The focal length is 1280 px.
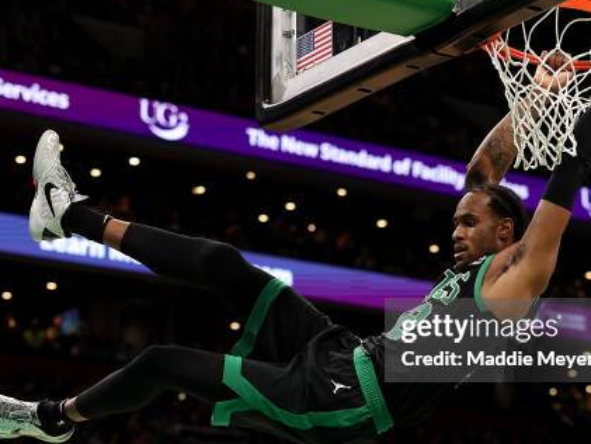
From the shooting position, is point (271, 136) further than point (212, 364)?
Yes

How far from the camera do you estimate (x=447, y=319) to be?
220 inches

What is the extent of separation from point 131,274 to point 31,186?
243 centimetres

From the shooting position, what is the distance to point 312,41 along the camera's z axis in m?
6.62

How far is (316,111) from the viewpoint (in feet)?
21.4

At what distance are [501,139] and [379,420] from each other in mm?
1856

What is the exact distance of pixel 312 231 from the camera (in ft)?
77.2

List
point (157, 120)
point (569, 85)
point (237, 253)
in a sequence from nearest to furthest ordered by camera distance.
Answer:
point (237, 253) < point (569, 85) < point (157, 120)

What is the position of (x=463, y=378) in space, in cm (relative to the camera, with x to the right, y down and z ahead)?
(74, 69, 559)

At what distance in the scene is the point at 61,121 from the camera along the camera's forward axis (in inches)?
709

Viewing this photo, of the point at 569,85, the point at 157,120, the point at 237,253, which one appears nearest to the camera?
the point at 237,253

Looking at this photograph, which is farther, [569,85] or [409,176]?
[409,176]

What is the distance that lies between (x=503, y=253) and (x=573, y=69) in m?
1.40

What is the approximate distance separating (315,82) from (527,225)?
4.48 feet

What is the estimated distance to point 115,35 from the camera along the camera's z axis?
71.8 ft

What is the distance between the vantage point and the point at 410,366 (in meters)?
5.51

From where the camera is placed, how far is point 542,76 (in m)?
6.35

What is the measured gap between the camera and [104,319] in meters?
23.6

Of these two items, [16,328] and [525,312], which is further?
[16,328]

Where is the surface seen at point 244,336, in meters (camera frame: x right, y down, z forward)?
(-0.23, 0.51, 5.71)

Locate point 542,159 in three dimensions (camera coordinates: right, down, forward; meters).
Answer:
(1.19, -0.30, 6.16)

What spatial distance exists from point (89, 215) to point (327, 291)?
1521cm

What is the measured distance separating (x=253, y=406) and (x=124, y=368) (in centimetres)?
58
